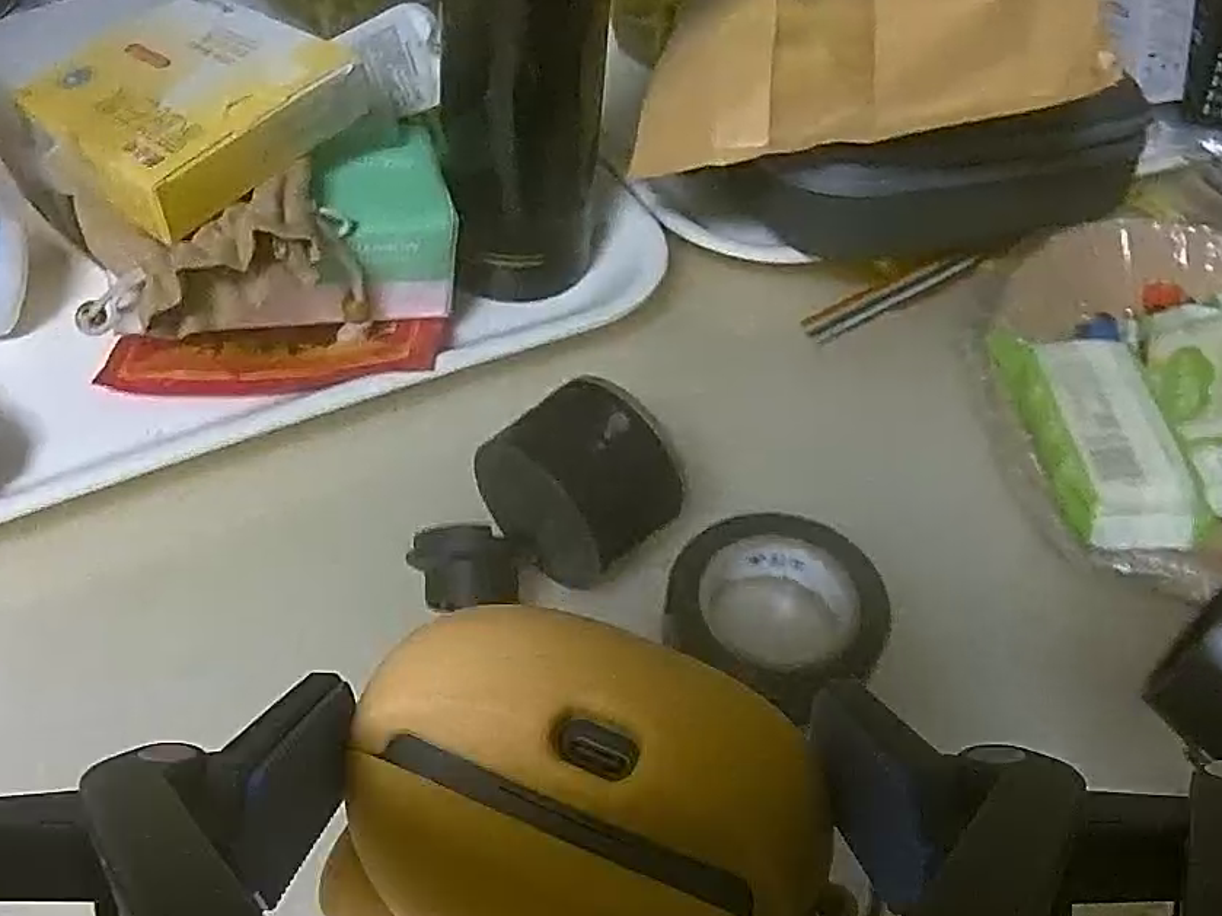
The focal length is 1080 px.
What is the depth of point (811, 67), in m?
0.413
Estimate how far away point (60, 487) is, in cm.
35.2
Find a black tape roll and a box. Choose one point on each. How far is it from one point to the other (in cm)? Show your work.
Black tape roll: pixel (777, 602), depth ≈ 35.9 cm
Box: pixel (201, 96), depth ≈ 36.3 cm
Gap across the image ≈ 27.3 cm
Depth gap = 36.3 - 35.9 = 0.4 cm
Total distance = sqrt(gap across the image^2 + depth gap^2) = sqrt(27.3^2 + 0.4^2) = 27.3 cm
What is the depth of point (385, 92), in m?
0.417
